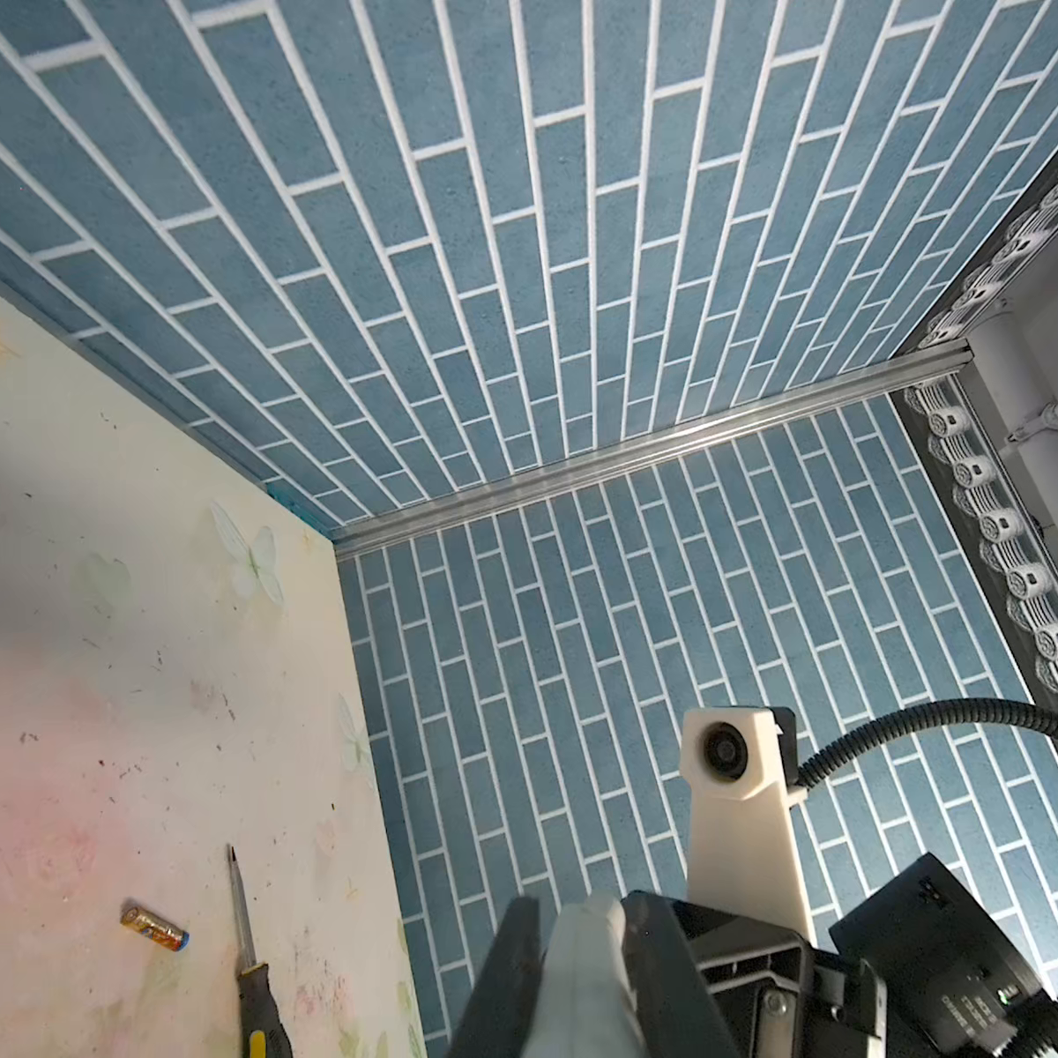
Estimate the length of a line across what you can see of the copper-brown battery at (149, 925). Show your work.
True span ≈ 4.0 cm
Edge pixels: (123, 911), (185, 944)
Apparent span = √((185 - 123)² + (944 - 911)²) = 70 px
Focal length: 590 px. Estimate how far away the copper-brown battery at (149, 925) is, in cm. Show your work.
Distance = focal length × true span / apparent span = 590 × 4.0 / 70 = 33.7 cm
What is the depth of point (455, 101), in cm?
36.2
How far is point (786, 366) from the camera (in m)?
0.785
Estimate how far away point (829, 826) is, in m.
0.747
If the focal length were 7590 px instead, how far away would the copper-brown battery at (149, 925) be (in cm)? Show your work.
Distance = focal length × true span / apparent span = 7590 × 4.0 / 70 = 433.7 cm
